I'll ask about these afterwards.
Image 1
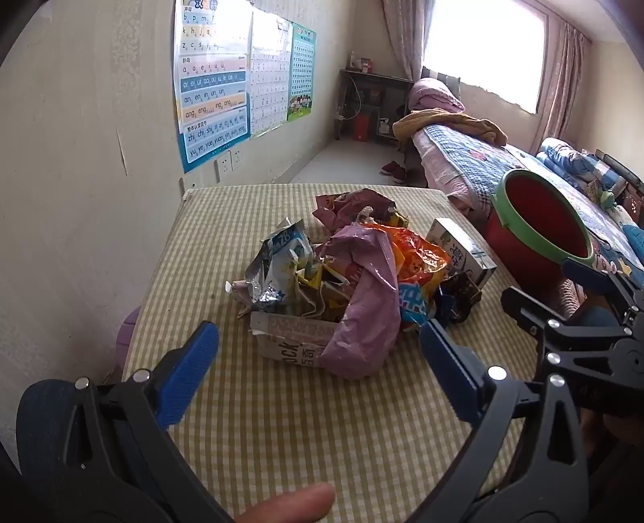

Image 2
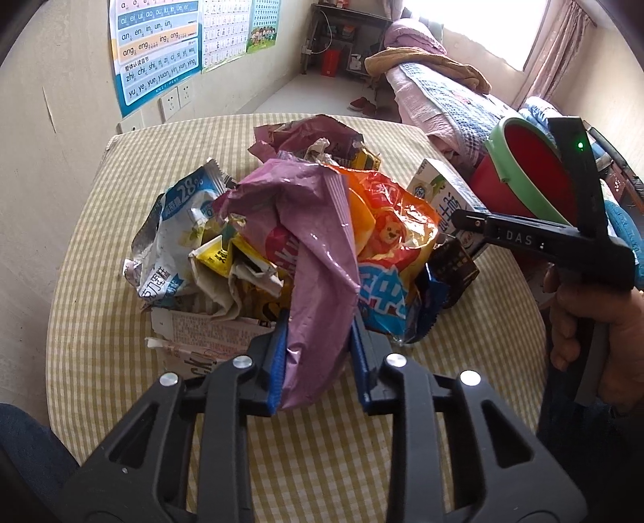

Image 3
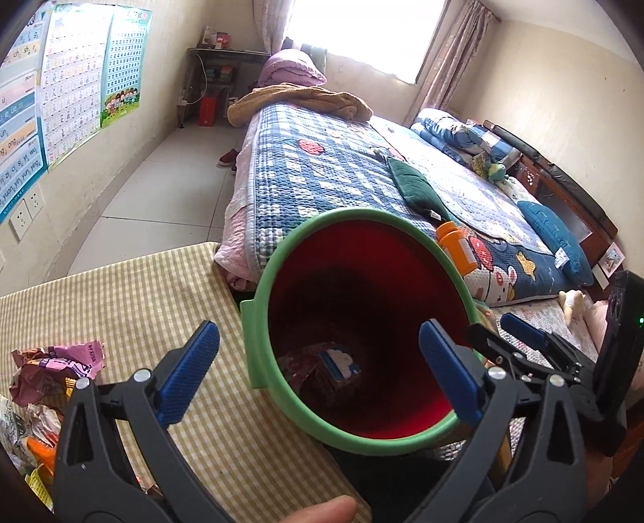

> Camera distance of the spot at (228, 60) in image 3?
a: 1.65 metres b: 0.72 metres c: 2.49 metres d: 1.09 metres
a
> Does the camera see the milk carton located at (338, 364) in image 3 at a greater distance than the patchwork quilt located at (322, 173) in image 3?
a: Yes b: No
b
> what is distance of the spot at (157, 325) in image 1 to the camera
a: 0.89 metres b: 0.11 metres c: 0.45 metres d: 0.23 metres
d
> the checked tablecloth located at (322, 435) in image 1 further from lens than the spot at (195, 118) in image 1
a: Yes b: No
b
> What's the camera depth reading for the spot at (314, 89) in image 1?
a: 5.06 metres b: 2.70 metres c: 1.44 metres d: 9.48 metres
c
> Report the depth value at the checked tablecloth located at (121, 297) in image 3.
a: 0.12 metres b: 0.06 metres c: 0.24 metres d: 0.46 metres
c
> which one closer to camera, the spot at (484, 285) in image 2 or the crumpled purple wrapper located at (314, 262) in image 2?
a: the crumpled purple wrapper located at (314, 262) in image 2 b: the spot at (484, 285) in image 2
a
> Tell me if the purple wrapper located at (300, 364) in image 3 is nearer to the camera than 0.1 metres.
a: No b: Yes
a
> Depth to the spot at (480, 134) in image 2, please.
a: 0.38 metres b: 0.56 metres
a
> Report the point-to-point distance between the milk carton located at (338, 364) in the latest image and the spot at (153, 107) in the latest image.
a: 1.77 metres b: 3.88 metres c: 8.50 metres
a
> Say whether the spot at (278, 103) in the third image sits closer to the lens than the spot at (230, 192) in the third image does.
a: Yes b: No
a
